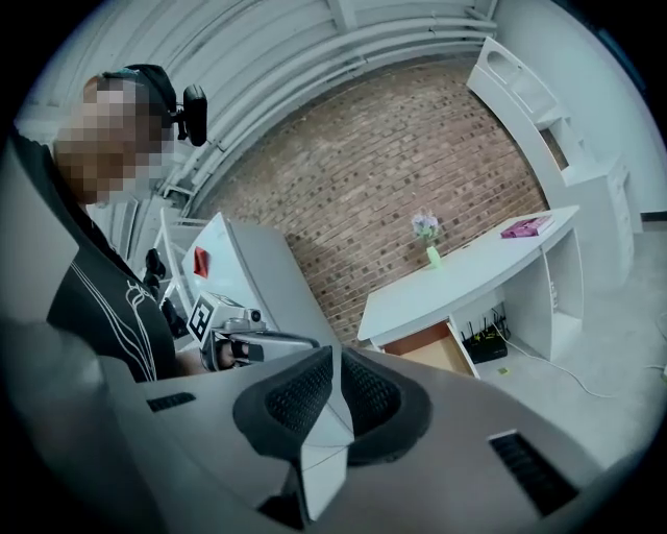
1. Is the drawer at column 433, row 352 nearer the camera than pixel column 357, row 320, or is it the reverse?
the drawer at column 433, row 352
2. Is pixel column 332, row 122 nearer the camera than pixel column 207, row 217, or is it the reverse?
pixel column 332, row 122
3. What is the distance between the camera and pixel column 400, row 164?
41.5 in
4. In this picture, how far from the camera is pixel column 385, row 241?
45.2 in
5. Checking: how far is the drawer at column 433, row 352 from pixel column 400, row 164?
50.1 in
6. What's the distance from my viewpoint to pixel column 378, row 179?
43.6 in
7. how far away is pixel column 318, row 233 from the camera in this shot
50.1 in
8. What's the length of the vector from pixel column 318, row 233 to pixel column 332, row 122?
41.4 in
